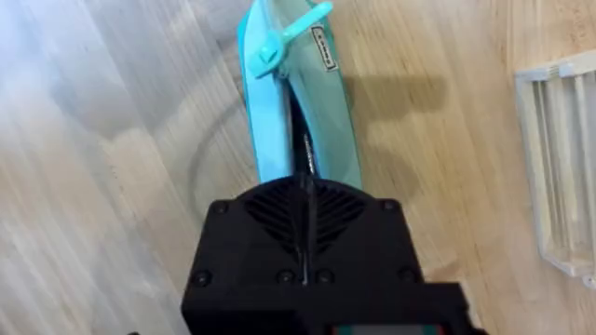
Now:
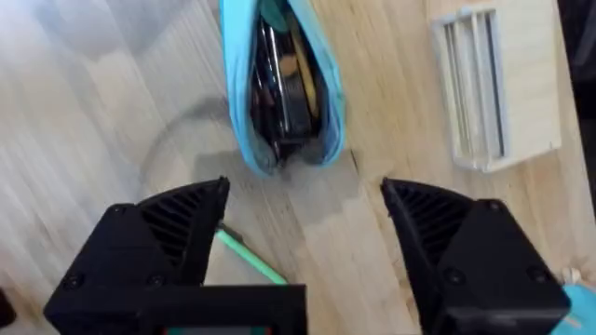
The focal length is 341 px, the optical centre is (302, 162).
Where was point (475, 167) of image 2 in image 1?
[573, 273]
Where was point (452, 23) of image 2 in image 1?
[544, 81]
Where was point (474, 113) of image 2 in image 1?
[573, 195]
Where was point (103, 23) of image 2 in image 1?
[118, 99]
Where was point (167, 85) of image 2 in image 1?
[185, 162]
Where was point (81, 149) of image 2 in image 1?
[99, 230]
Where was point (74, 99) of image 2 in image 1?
[92, 179]
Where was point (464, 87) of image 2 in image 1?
[559, 160]
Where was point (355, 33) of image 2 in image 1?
[407, 95]
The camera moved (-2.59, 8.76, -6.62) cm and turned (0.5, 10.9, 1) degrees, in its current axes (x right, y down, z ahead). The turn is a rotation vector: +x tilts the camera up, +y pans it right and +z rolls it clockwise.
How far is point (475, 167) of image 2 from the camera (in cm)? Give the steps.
Same point in image 1: (573, 273)
Lens distortion: small
Without the rotation = (573, 273) rotated by (-0.5, -10.9, -1) degrees = (482, 259)
Disparity in y = 259 - 167 = 92 px
Pixels from centre = 259 - 162 = 97 px
Depth = (focal length * move down - pixels from centre * move ahead) / disparity = (341 * 8.76 - 97 * (-6.62)) / 92 = (2987.16 - (-642.14)) / 92 = 3629.3 / 92 = 39.4 cm
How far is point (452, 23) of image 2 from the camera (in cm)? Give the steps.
Same point in image 1: (544, 81)
Lens distortion: small
Without the rotation = (544, 81) rotated by (-0.5, -10.9, -1) degrees = (456, 89)
Disparity in y = 89 - 23 = 66 px
Pixels from centre = 89 - 162 = -73 px
Depth = (focal length * move down - pixels from centre * move ahead) / disparity = (341 * 8.76 - (-73) * (-6.62)) / 66 = (2987.16 - 483.26) / 66 = 2503.9 / 66 = 37.9 cm
